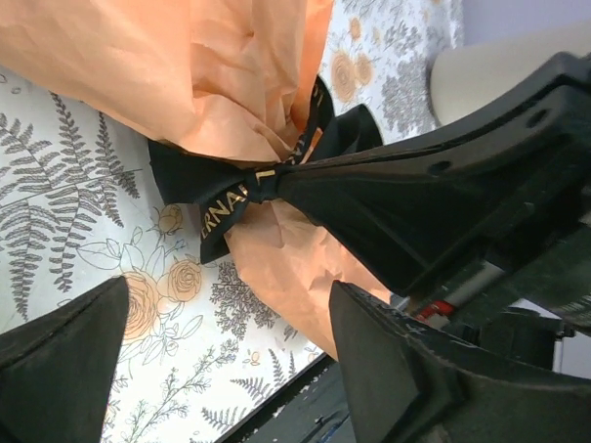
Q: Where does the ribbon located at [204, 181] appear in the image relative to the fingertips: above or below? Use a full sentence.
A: The ribbon located at [204, 181] appears above the fingertips in the image.
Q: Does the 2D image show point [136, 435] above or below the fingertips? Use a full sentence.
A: Point [136, 435] appears below the fingertips in the 2D image.
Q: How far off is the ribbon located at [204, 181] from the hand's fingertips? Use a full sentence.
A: Distance from the claw tips to the ribbon located at [204, 181] is estimated at 2.9 inches.
